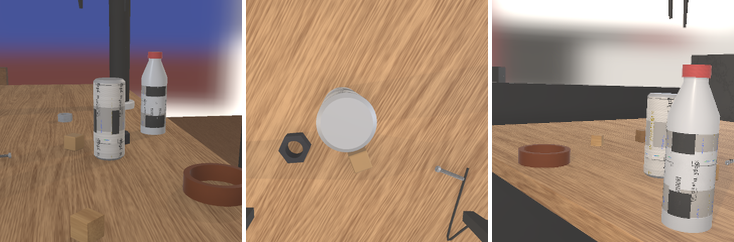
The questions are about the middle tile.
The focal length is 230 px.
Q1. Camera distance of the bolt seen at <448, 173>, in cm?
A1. 36.1cm

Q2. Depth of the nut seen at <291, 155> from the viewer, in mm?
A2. 319mm

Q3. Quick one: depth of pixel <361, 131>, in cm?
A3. 20.1cm

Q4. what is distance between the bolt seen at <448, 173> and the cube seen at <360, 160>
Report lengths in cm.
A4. 13.4cm

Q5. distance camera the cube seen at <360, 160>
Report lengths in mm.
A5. 320mm

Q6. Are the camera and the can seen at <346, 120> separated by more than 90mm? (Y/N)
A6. Y

